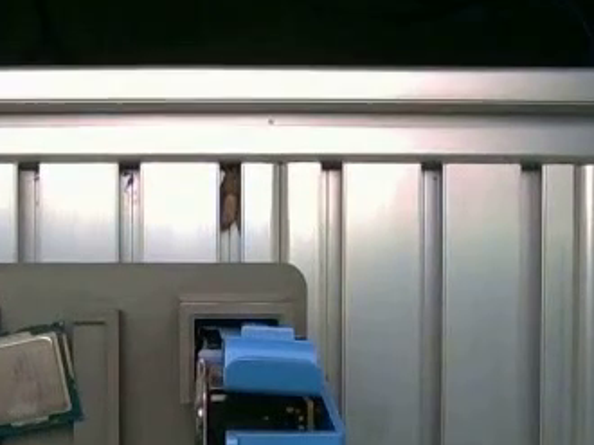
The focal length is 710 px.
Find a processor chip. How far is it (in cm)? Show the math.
Location: (20, 370)
Edge pixels: (15, 333), (34, 426)
Size in the image = √((34 − 15)² + (426 − 333)²) = 95 px
Real size ≈ 3.5 cm
Distance from the camera = focal length × real size ÷ size in the image = 710 × 3.5 ÷ 95 = 26.2 cm
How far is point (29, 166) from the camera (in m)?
0.283
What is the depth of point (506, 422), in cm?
28.3
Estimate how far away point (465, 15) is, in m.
0.965
